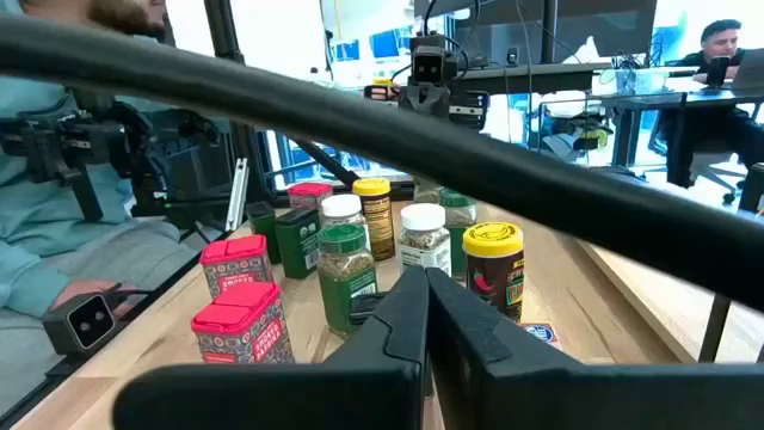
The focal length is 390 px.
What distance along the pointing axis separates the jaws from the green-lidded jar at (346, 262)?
About 217 millimetres

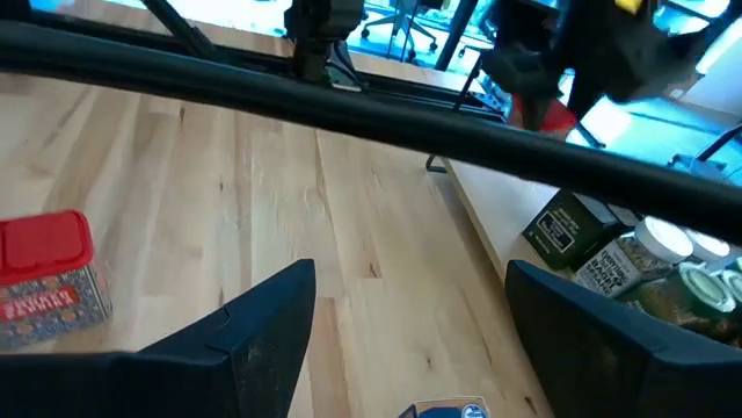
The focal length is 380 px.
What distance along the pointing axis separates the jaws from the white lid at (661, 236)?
About 202 millimetres

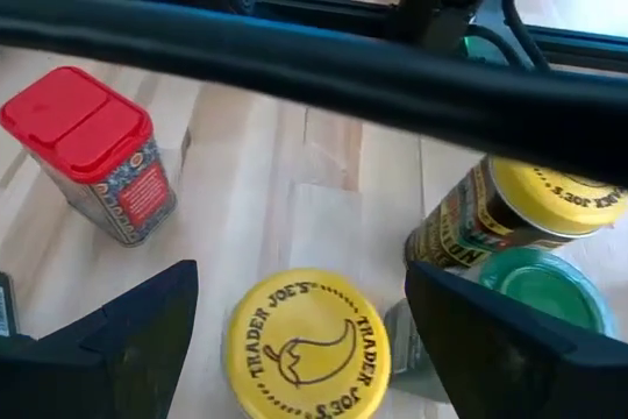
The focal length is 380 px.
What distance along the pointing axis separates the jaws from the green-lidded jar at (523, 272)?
About 12 millimetres

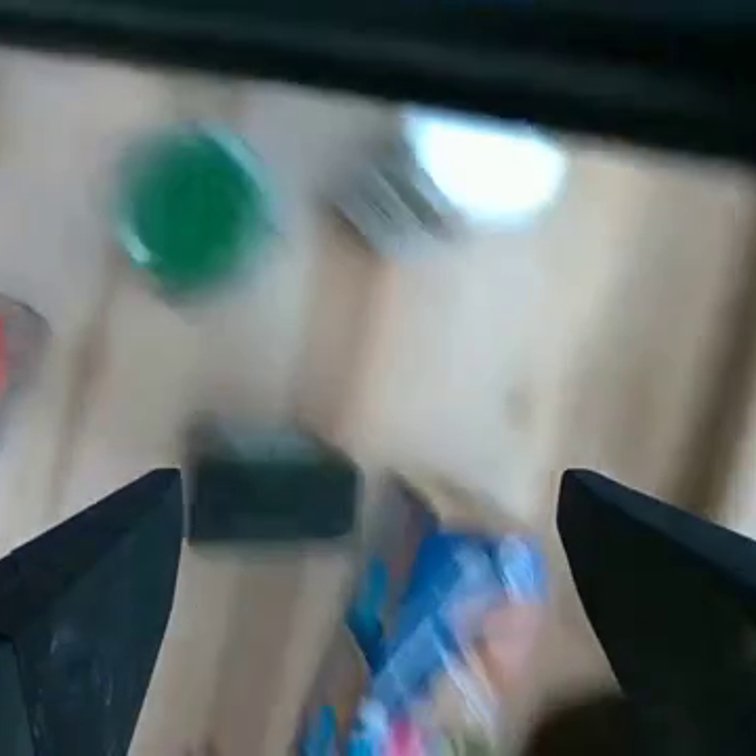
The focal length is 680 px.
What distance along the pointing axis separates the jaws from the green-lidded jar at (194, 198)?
About 92 millimetres

